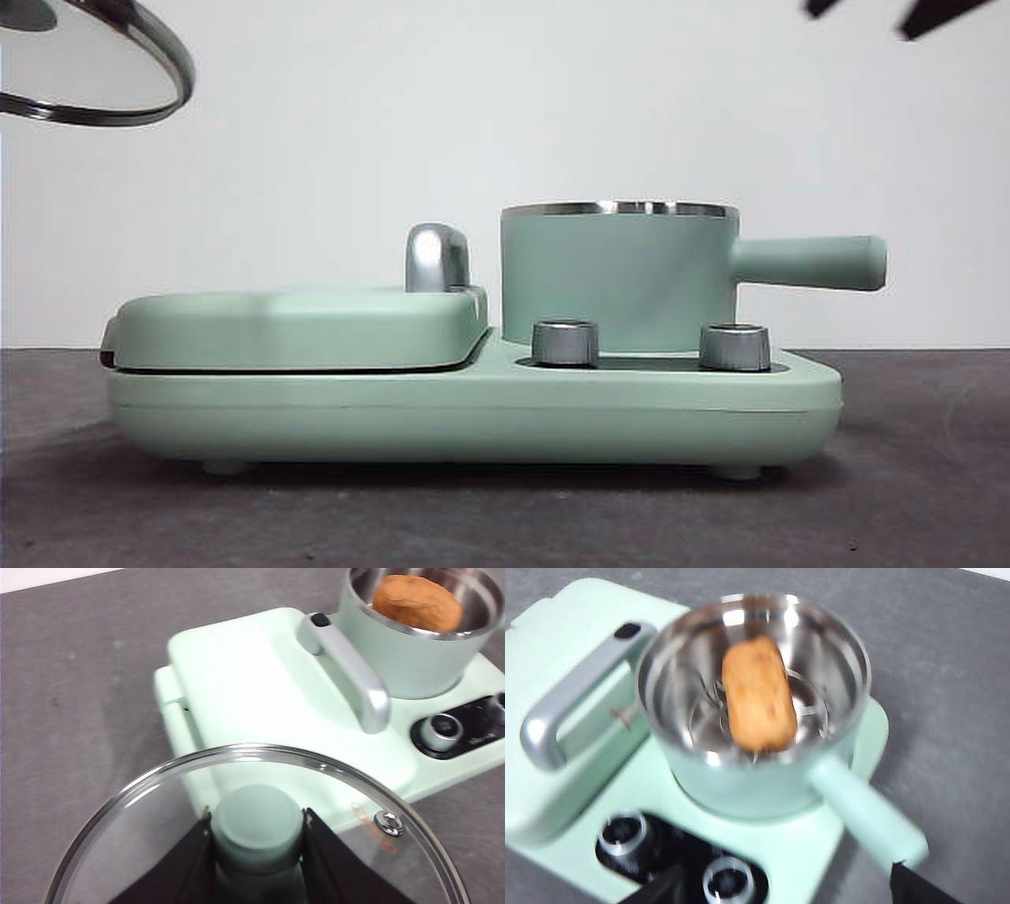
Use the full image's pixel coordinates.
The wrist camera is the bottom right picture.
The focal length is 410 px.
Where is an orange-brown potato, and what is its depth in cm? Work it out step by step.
Position in the image: (757, 693)
Edge pixels: (727, 701), (791, 689)
Size in the image = √((791 − 727)² + (701 − 689)²) = 65 px
True size ≈ 4.4 cm
Depth = focal length × true size / size in the image = 410 × 4.4 / 65 = 27.8 cm
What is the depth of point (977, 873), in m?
0.35
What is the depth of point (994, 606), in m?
0.52
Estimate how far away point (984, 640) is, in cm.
49.2
